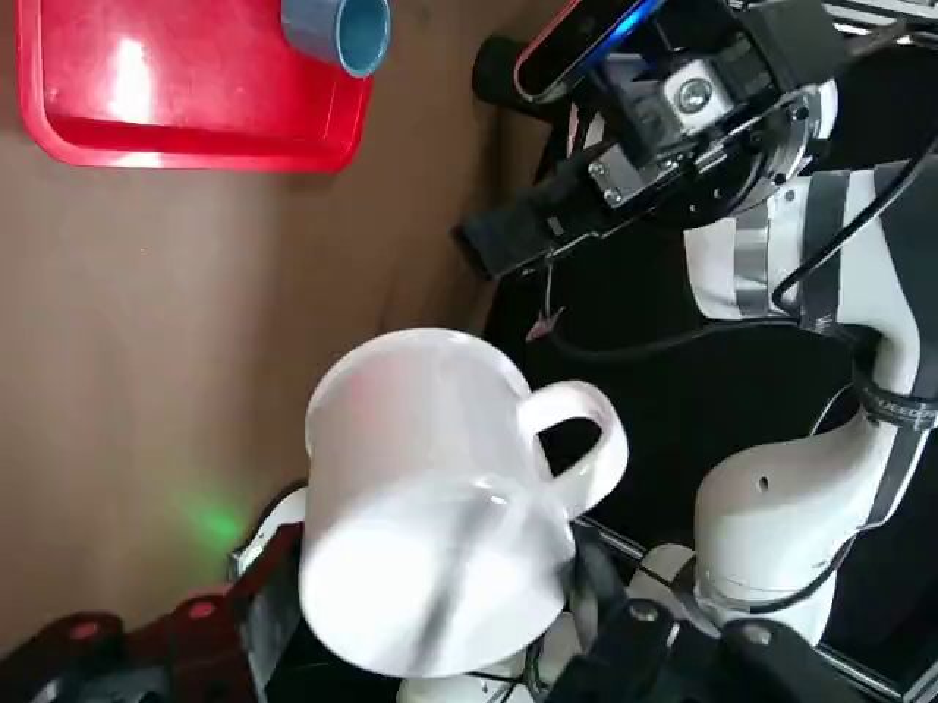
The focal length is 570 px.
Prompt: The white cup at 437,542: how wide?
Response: The real-world width of the white cup at 437,542 is close to 6.8 centimetres.

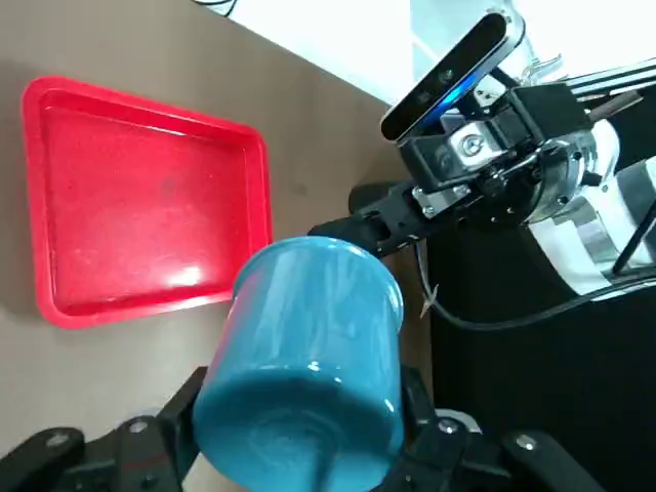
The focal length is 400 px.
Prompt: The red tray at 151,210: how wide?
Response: The real-world width of the red tray at 151,210 is close to 31.4 centimetres.

